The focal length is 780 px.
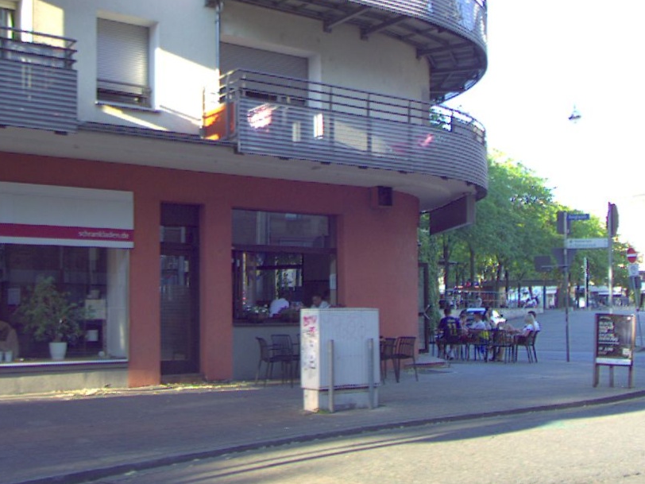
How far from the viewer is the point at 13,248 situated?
52.3 ft

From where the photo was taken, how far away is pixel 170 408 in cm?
1015

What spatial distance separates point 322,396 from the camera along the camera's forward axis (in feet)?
36.0

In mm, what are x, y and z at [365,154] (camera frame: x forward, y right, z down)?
(14672, 725, -1524)

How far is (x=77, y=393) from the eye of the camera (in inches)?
433

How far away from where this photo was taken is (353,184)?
54.1ft

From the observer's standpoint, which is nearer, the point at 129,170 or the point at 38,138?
the point at 38,138

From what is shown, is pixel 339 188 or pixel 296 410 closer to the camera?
pixel 296 410

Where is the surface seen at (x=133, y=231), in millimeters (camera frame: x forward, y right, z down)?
(13071, -3231, -177)

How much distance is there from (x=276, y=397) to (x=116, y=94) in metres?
5.68

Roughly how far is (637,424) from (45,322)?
335 inches

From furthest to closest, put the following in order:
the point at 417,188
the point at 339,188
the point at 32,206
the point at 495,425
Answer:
1. the point at 417,188
2. the point at 339,188
3. the point at 32,206
4. the point at 495,425

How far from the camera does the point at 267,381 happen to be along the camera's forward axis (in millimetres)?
13128

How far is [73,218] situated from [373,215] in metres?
6.83

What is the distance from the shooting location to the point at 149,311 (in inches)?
520

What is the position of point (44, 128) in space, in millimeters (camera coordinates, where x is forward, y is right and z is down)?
(11161, -4121, -1639)

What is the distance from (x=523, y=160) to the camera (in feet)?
243

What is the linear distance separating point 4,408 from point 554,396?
8196 mm

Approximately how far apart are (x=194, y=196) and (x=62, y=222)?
8.75 ft

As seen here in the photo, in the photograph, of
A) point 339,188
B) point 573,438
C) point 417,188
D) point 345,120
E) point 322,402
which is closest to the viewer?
point 573,438

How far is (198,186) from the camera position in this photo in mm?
13981

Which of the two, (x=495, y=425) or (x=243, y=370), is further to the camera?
(x=243, y=370)

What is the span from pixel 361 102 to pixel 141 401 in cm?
688
